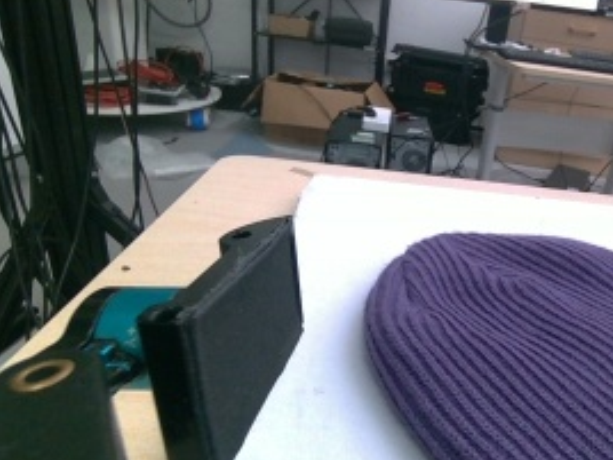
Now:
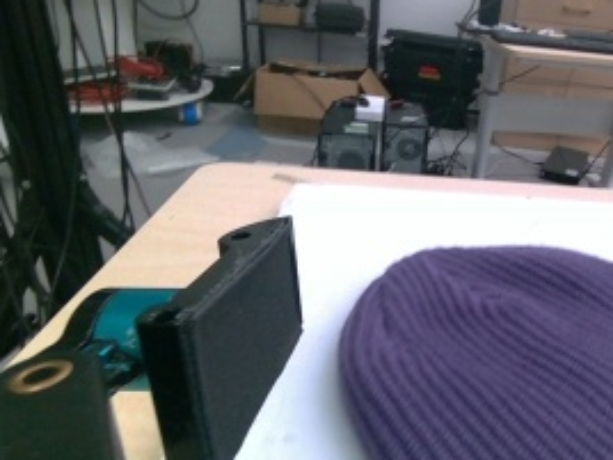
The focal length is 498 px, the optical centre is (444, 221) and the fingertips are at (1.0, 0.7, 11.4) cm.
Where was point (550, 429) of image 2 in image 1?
[564, 387]
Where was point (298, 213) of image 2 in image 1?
[314, 204]
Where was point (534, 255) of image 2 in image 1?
[546, 241]
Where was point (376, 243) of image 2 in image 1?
[393, 230]
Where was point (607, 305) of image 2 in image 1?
out of view
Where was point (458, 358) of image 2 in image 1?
[477, 325]
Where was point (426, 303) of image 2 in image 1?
[446, 278]
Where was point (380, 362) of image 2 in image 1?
[406, 324]
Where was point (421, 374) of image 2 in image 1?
[444, 335]
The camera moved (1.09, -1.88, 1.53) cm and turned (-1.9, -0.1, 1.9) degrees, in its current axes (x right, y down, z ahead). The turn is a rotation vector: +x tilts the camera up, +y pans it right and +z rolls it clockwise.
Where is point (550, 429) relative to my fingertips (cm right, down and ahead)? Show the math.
Same point in image 1: (564, 387)
Lens distortion: small
With the camera's turn undone = (564, 387) rotated by (1.9, 0.1, -1.9) degrees = (569, 365)
Disparity in y = 365 - 429 = -64 px
Pixels from centre = 365 - 221 = 144 px
Depth = (focal length * move down - pixels from centre * move ahead) / disparity = (498 * (-1.88) - 144 * 1.53) / (-64) = (-936.24 - 220.32) / (-64) = -1156.56 / (-64) = 18.1 cm
Right of the camera = (x - centre x) * depth / focal length = (550 - 444) * 18.1 / 498 = 3.9 cm
Down from the camera = (y - centre y) * depth / focal length = (429 - 221) * 18.1 / 498 = 7.6 cm
From the fingertips = (right, down, depth) - fingertips = (3.9, 7.6, 18.1) - (1.0, 0.7, 11.4) = (2.9, 6.9, 6.7) cm
Would the fingertips close on that exact spot? no
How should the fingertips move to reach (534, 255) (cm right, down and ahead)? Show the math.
Same point in image 1: (546, 241)
Lens distortion: small
With the camera's turn undone = (546, 241) rotated by (1.9, 0.1, -1.9) degrees = (547, 221)
Disparity in y = 221 - 255 = -34 px
Pixels from centre = 221 - 221 = 0 px
Depth = (focal length * move down - pixels from centre * move ahead) / disparity = (498 * (-1.88) - 0 * 1.53) / (-34) = (-936.24 - 0) / (-34) = -936.24 / (-34) = 27.5 cm
Right of the camera = (x - centre x) * depth / focal length = (534 - 444) * 27.5 / 498 = 5.0 cm
Down from the camera = (y - centre y) * depth / focal length = (255 - 221) * 27.5 / 498 = 1.9 cm
From the fingertips = (right, down, depth) - fingertips = (5.0, 1.9, 27.5) - (1.0, 0.7, 11.4) = (4.0, 1.2, 16.1) cm
Would the fingertips close on that exact spot? no
